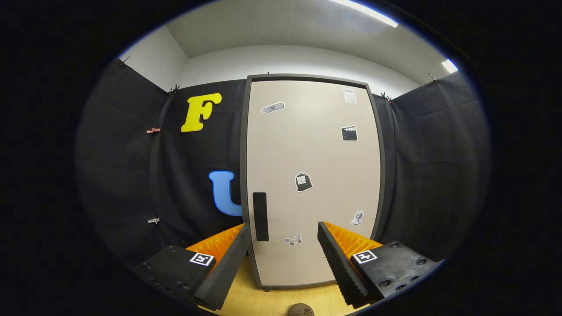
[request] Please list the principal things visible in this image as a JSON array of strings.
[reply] ["beige door-like panel with a dark frame", "dark vertical handle", "stickers", "yellow letter F", "blue letter U", "black curtains", "clips", "gripper fingers", "black-and-white markers", "ceiling lights"]
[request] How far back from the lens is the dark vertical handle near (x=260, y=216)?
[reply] 31.6 cm
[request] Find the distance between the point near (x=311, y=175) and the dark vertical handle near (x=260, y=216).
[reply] 16.3 cm
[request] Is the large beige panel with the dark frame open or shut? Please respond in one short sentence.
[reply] The panel appears to be shut.
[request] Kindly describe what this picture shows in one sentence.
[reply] A fisheye view shows a two-fingered gripper in front of a beige, dark-framed panel decorated with stickers, with black curtains on either side and colourful letters on the left.
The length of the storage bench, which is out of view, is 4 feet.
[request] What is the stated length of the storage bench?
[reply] 4 feet
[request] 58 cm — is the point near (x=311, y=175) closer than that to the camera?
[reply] Yes
